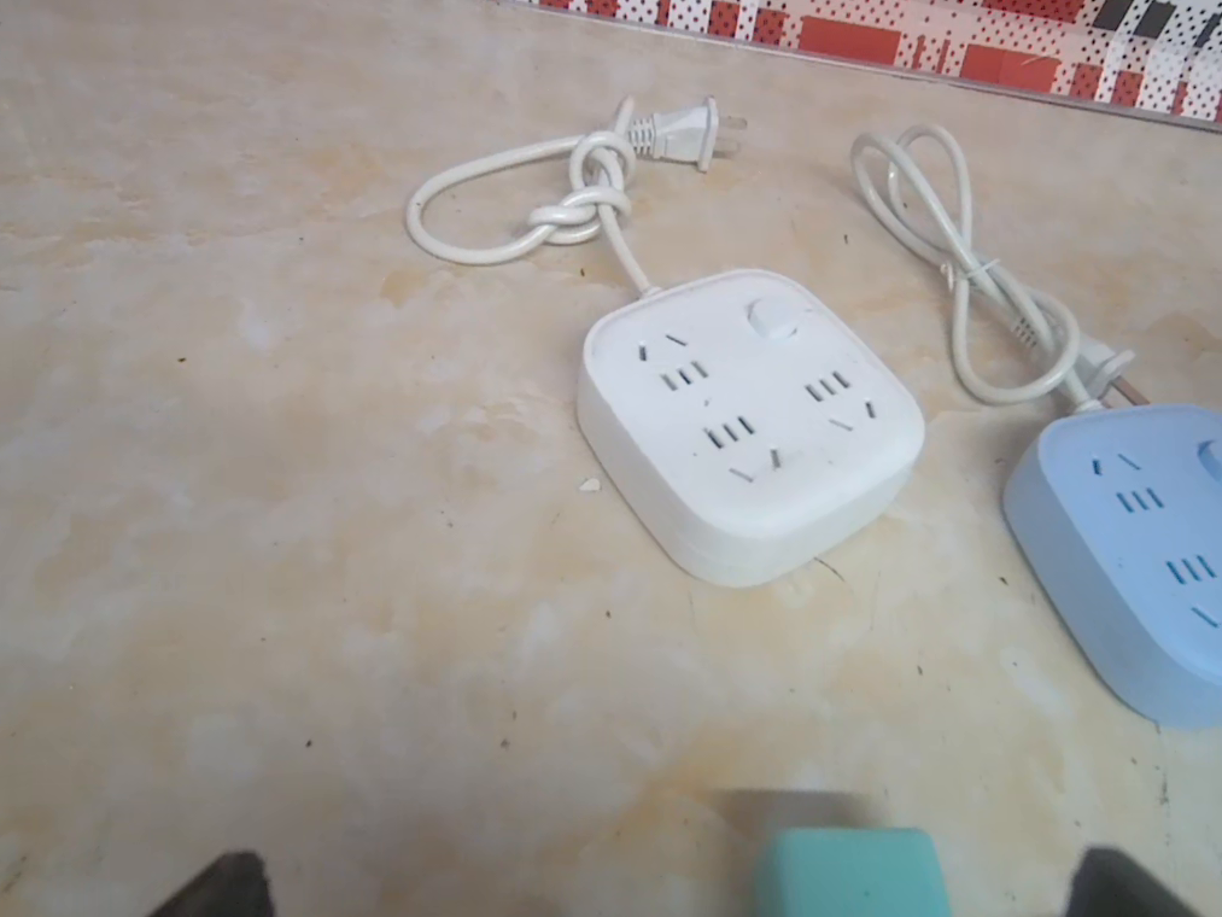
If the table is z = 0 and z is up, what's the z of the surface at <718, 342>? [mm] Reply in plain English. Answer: Its height is 31 mm.
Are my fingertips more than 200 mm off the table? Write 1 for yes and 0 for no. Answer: 0
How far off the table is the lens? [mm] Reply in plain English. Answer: The camera is at 215 mm.
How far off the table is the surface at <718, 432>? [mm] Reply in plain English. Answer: Its height is 31 mm.
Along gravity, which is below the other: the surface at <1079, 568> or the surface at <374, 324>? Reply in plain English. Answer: It's the surface at <374, 324>.
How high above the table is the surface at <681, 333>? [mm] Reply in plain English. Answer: Its height is 30 mm.
